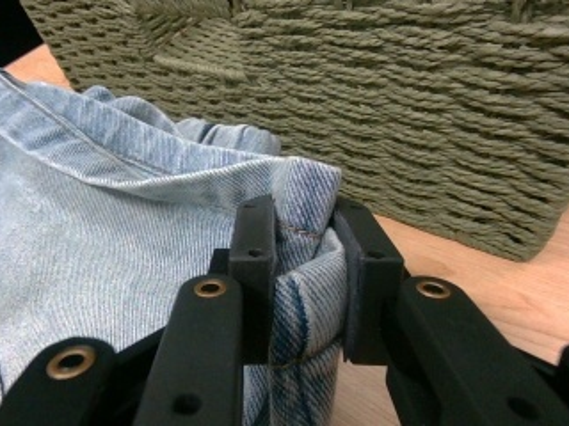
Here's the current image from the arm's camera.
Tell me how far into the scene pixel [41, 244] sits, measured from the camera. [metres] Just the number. 0.135
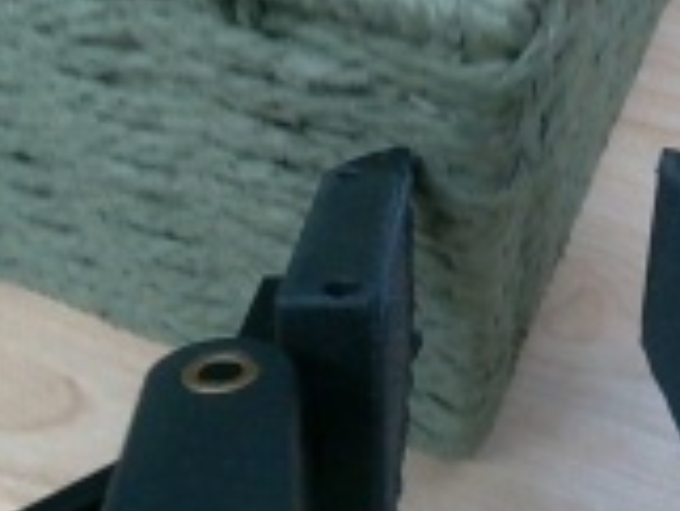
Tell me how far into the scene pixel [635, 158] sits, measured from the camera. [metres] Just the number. 0.214
